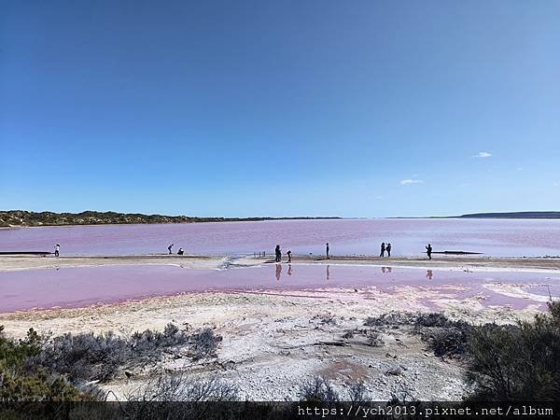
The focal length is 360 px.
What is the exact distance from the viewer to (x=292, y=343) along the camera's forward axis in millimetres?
9469

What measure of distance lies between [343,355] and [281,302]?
7134mm

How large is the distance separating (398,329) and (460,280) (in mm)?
13990

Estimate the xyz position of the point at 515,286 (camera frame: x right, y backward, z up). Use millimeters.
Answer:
(13232, -19984, -4271)

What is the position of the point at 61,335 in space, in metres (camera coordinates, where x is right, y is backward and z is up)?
(-6.30, -10.25, -3.62)

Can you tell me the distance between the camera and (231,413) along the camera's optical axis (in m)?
4.28

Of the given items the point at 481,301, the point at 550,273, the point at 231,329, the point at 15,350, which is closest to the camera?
the point at 15,350

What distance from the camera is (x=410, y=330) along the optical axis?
10273 mm

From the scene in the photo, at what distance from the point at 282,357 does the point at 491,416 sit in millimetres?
5217

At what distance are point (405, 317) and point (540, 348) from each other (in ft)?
22.0

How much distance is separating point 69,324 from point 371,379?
10.2m

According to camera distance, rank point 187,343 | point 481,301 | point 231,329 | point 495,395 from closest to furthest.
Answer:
point 495,395 < point 187,343 < point 231,329 < point 481,301

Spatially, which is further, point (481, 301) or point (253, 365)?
point (481, 301)

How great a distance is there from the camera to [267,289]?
19625 mm

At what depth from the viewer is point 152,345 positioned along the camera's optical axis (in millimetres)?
8906

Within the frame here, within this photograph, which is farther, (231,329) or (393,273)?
(393,273)

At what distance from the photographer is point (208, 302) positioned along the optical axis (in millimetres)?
15633

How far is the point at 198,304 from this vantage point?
15266mm

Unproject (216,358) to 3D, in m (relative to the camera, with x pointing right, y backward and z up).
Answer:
(-1.51, -8.41, -3.52)

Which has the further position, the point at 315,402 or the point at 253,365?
the point at 253,365

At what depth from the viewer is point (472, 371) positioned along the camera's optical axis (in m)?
5.73

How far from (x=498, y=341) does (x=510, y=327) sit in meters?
4.00

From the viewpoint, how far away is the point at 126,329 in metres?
11.1
